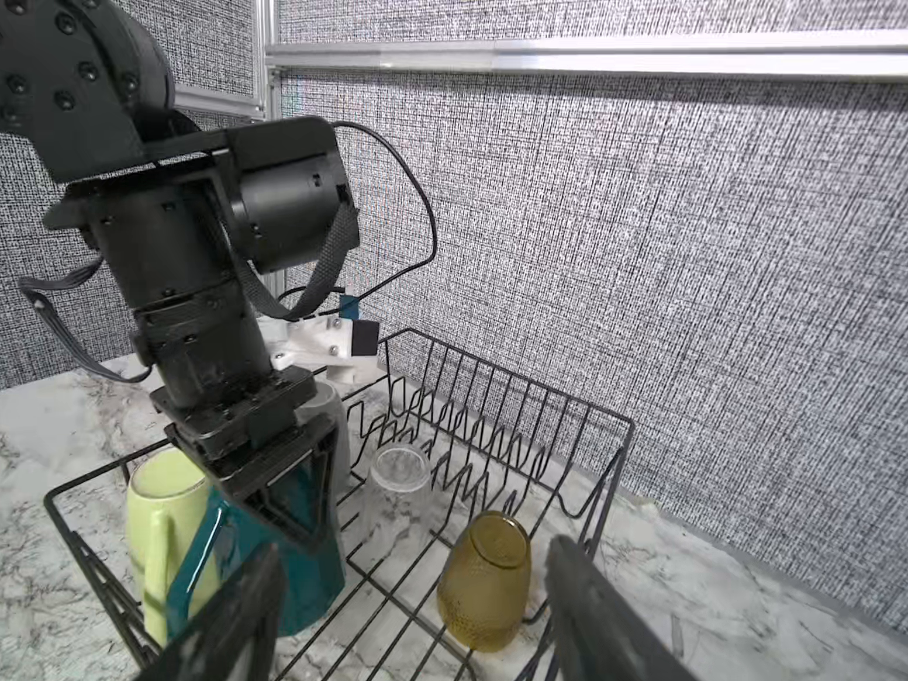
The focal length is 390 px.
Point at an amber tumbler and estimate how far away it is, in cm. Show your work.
Location: (484, 583)
Edges: (445, 566), (527, 594)
Size in the image = √((527 − 445)² + (594 − 566)²) = 87 px
Physical size ≈ 6.7 cm
Distance = focal length × physical size / size in the image = 390 × 6.7 / 87 = 30.0 cm
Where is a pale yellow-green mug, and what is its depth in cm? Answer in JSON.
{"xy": [168, 488], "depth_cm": 29.3}
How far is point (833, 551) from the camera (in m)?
0.414
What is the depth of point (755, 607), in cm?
40.5
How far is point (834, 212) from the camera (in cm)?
35.7
